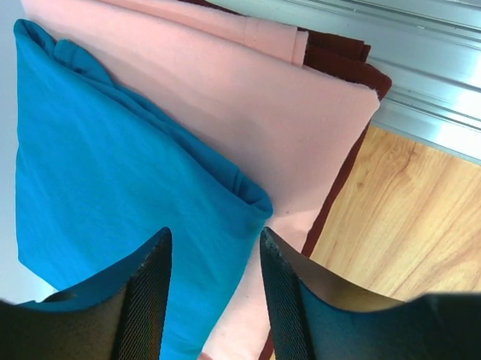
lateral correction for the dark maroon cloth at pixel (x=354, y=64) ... right
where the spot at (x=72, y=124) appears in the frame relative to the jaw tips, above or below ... above
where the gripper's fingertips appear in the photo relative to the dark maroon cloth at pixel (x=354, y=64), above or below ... below
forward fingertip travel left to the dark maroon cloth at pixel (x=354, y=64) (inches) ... 2.4
